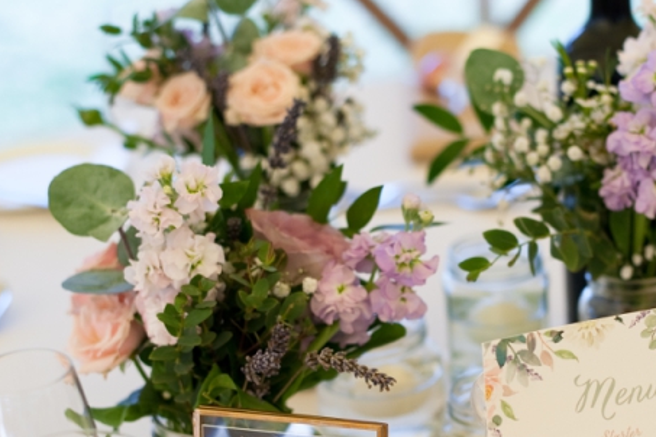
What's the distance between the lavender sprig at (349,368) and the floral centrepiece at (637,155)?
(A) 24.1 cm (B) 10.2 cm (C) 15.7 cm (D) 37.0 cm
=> (A) 24.1 cm
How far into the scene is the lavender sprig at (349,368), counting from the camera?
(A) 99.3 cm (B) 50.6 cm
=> (A) 99.3 cm
